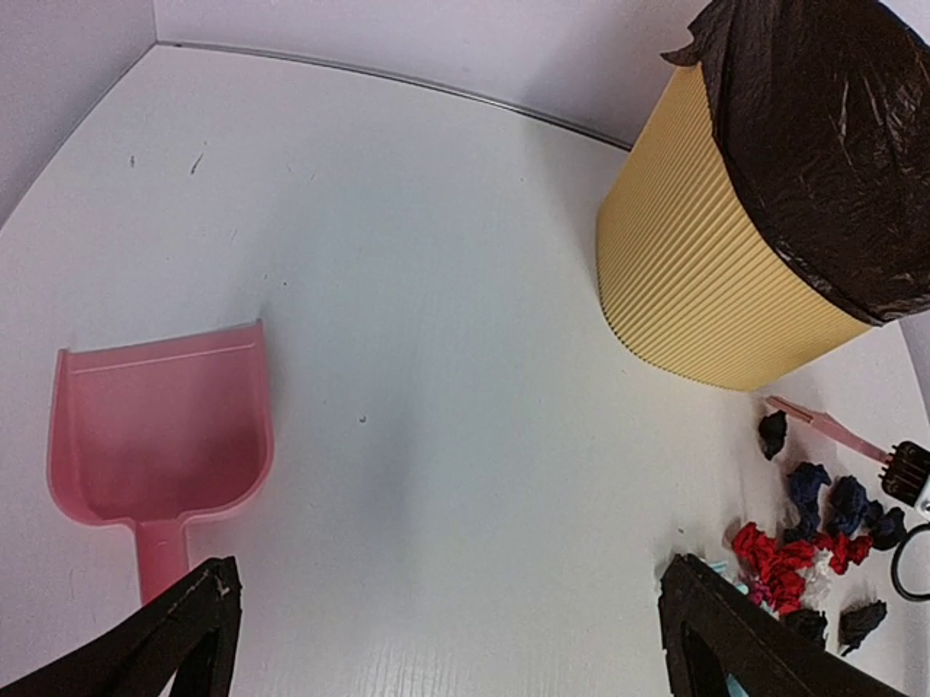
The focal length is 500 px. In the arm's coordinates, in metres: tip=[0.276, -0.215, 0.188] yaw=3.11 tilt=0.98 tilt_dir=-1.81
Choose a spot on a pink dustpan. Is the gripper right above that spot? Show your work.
Pink dustpan: at (163, 424)
Where the gripper would land: (351, 590)
Gap right in the picture ≈ -0.123 m
Gap up in the picture ≈ 0.082 m
Picture right, in the arm's axes = (cos(yaw), sin(yaw)) = (cos(3.11), sin(3.11)) = (-1.000, 0.032)
Picture up, in the arm's axes = (-sin(yaw), cos(yaw)) = (-0.032, -1.000)
Move = gap right * picture right + gap up * picture up = -0.123 * (-1.000, 0.032) + 0.082 * (-0.032, -1.000) = (0.120, -0.086) m
Target = tip + move = (0.276, -0.215) + (0.120, -0.086) = (0.396, -0.301) m
Length of the move = sqrt(0.120^2 + (-0.086)^2) = 0.148 m
Lined up (within 0.02 m)? 0.148 >= 0.02, so no
